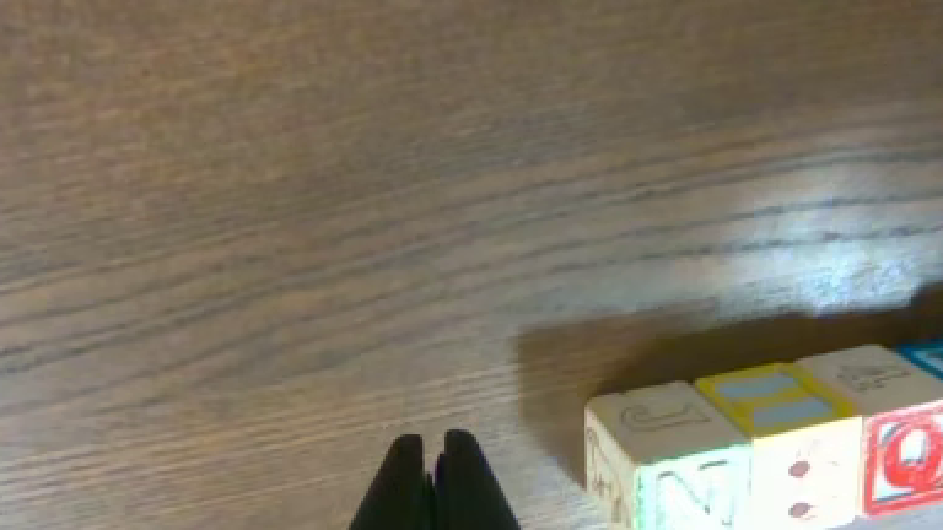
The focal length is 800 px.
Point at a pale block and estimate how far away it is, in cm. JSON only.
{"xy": [666, 447], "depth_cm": 18.6}
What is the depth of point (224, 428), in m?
0.188
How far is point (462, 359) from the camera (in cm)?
19.8
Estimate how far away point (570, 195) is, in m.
0.194
